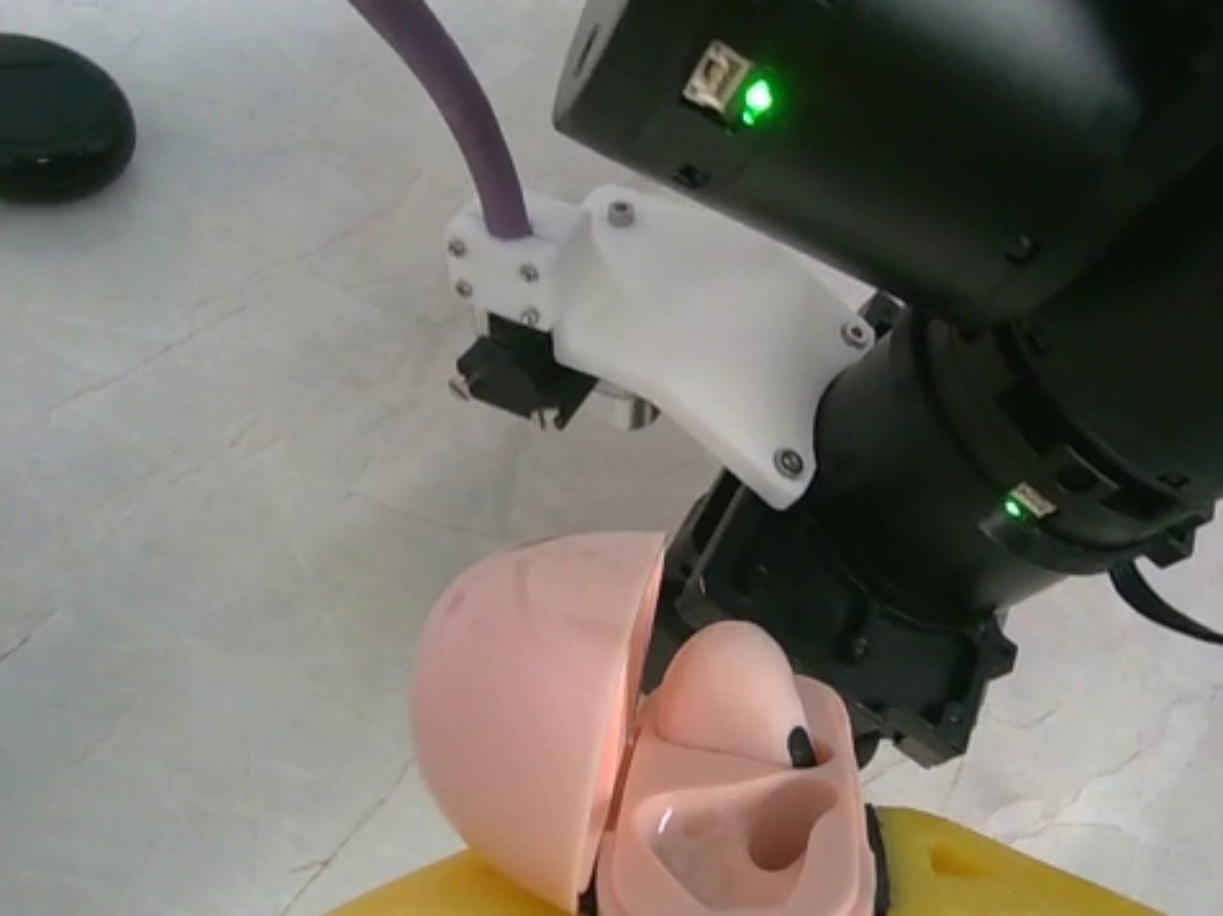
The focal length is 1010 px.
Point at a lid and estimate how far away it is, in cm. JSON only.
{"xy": [537, 637], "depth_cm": 7.2}
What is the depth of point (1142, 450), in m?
0.143
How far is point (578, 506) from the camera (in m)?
0.291
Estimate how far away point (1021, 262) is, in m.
0.119
